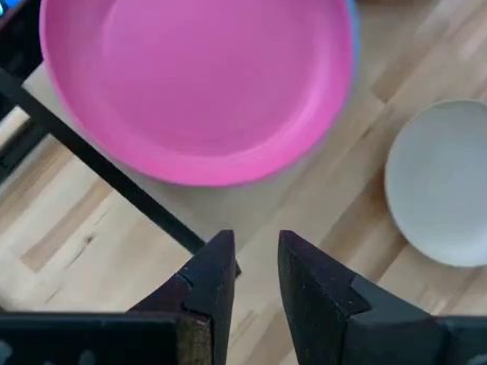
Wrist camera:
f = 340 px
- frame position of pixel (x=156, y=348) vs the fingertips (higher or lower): Lower.
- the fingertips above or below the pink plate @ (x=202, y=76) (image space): Below.
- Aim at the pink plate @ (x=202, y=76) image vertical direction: Up.
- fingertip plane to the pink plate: 144 mm.
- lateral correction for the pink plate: Left.
